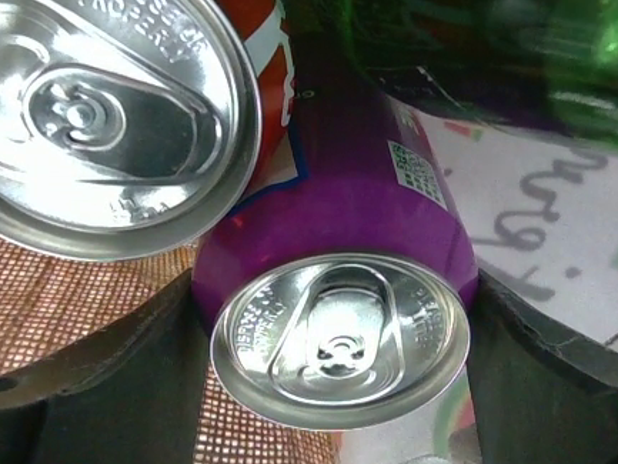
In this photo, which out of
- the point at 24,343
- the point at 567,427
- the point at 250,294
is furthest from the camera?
the point at 24,343

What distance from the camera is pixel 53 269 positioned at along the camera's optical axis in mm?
162

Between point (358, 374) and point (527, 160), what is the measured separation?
76 mm

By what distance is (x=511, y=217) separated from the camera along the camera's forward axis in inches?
5.98

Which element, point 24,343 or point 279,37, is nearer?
point 279,37

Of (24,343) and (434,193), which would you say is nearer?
(434,193)

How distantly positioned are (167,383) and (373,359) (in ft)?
0.14

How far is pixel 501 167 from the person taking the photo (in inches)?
6.18

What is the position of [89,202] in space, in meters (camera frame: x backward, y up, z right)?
(-0.092, 0.005, -0.035)

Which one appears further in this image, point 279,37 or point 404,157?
point 404,157

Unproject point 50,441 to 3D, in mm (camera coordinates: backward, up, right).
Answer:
(-65, -24, -29)

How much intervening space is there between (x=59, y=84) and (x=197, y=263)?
0.158 feet

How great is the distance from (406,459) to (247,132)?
95 millimetres

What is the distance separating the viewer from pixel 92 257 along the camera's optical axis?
97 mm

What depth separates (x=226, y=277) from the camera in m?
0.11

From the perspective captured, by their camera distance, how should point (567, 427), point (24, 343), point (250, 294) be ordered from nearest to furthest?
point (567, 427) < point (250, 294) < point (24, 343)

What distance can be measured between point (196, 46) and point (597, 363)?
0.253 feet

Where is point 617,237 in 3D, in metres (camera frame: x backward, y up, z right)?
(-0.123, -0.001, 0.071)

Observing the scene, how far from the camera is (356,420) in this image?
0.13 metres

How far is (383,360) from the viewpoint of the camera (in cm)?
12.2

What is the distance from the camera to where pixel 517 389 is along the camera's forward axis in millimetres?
99

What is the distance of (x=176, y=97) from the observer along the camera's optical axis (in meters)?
0.08
